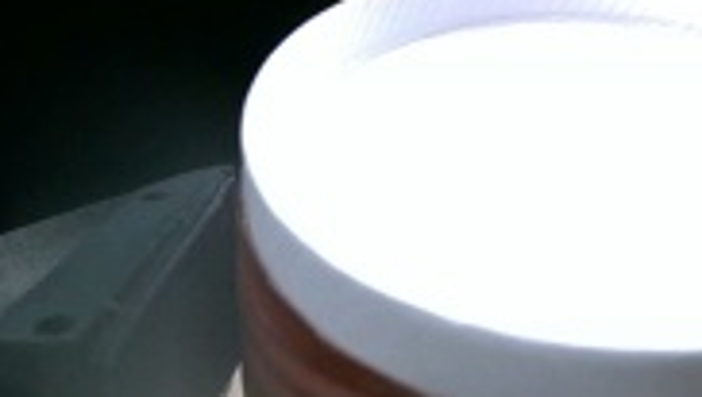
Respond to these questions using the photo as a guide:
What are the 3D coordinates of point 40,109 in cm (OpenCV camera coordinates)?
(-45.0, -13.3, 130.5)

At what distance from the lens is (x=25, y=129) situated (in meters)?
1.319

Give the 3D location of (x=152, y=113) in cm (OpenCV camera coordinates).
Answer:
(-30.1, -13.4, 135.2)

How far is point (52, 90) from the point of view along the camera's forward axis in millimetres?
1290

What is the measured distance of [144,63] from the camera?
129.3cm

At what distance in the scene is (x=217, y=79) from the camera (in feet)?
4.422

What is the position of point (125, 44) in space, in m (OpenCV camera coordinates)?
(-0.322, -0.226, 1.268)

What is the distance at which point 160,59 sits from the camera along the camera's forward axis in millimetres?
1298

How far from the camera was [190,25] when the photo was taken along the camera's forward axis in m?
1.272

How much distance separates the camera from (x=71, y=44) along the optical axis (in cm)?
124.9

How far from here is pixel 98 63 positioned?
127.6 centimetres

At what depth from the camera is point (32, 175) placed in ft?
4.500
